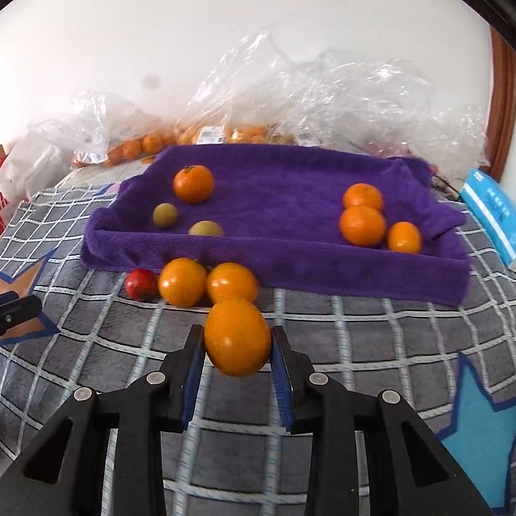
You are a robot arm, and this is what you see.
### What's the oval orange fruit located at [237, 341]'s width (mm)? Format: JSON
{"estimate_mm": 30}

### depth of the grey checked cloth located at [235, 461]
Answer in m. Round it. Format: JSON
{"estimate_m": 0.09}

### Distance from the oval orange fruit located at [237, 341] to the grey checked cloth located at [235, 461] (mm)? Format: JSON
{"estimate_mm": 66}

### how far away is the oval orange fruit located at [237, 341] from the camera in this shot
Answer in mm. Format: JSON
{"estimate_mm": 101}

